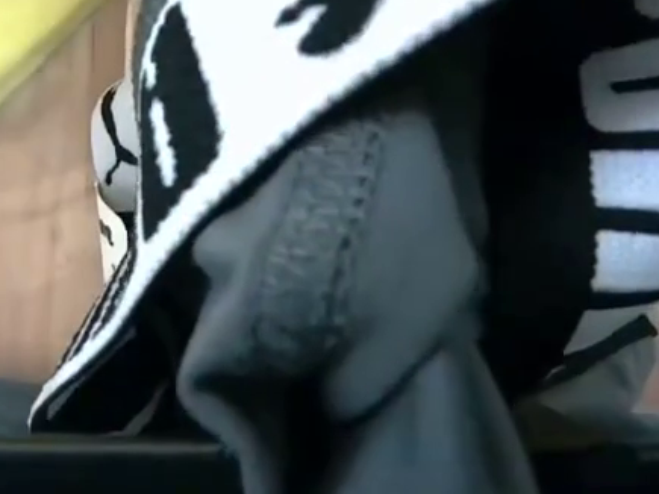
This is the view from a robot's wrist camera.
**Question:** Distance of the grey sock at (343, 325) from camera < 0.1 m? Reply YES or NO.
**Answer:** YES

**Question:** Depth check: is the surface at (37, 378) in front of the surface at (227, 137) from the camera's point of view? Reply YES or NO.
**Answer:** NO

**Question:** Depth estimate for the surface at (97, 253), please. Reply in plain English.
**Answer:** Estimated at 0.197 m.

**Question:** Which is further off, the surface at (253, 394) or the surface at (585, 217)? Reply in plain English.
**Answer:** The surface at (585, 217) is further away.

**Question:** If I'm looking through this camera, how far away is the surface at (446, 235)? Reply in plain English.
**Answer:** I'd say 0.062 m.

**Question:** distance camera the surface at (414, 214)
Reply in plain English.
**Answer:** 0.062 m from the camera.

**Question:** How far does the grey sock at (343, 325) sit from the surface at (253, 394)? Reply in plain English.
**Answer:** Best guess: 0.014 m.

